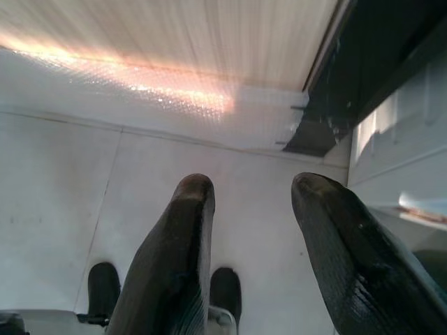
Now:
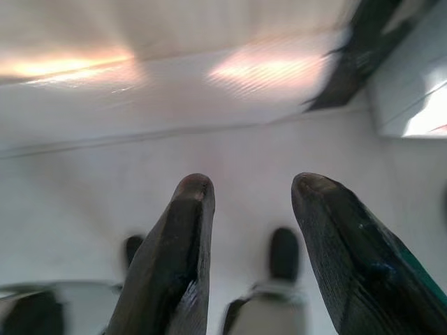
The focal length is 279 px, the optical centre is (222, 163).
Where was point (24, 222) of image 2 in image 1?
out of view
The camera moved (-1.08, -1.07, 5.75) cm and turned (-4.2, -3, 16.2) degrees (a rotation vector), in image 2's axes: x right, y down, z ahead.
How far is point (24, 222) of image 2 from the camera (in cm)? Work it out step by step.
Same point in image 1: out of view, so can't triangulate
Depth by eye ≈ 78.8 cm
